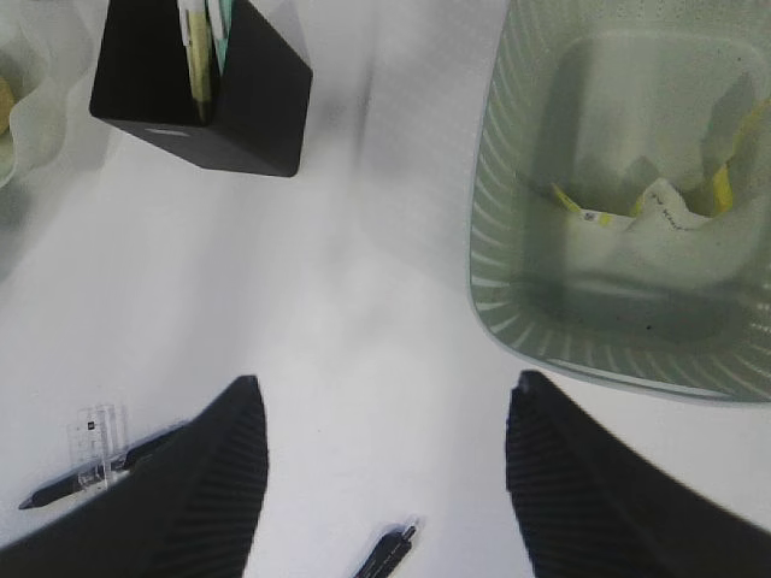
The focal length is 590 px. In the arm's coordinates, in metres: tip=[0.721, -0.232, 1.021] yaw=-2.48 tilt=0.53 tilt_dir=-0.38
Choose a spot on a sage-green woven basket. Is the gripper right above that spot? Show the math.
Sage-green woven basket: pixel (530, 337)
Spot straight below the gripper: (487, 319)
Offset right in the picture ≈ 0.025 m
Offset up in the picture ≈ -0.005 m
Picture right, in the arm's axes = (cos(yaw), sin(yaw)) = (cos(-2.48), sin(-2.48)) = (-0.789, -0.614)
Picture up, in the arm's axes = (-sin(yaw), cos(yaw)) = (0.614, -0.789)
Move = offset right * picture right + offset up * picture up = 0.025 * (-0.789, -0.614) + (-0.005) * (0.614, -0.789) = (-0.023, -0.011) m
Target = tip + move = (0.721, -0.232) + (-0.023, -0.011) = (0.698, -0.243) m
Length of the move = sqrt((-0.023)^2 + (-0.011)^2) = 0.025 m
Lined up (within 0.02 m)? 0.025 >= 0.02, so no
